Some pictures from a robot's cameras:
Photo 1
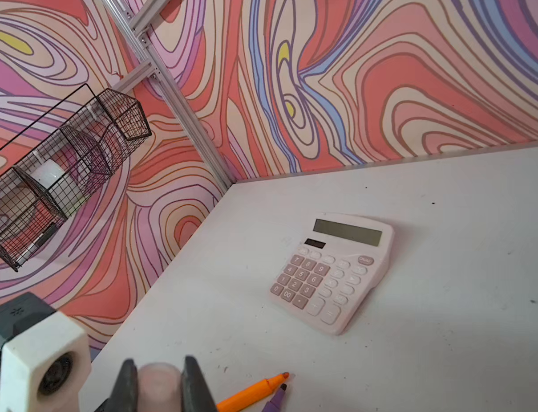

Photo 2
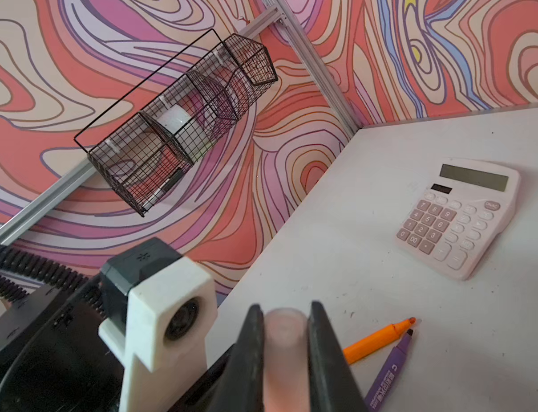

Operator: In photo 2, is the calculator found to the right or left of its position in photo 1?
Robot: right
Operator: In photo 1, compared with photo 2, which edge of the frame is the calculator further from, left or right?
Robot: right
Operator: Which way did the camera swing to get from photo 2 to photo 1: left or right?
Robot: right
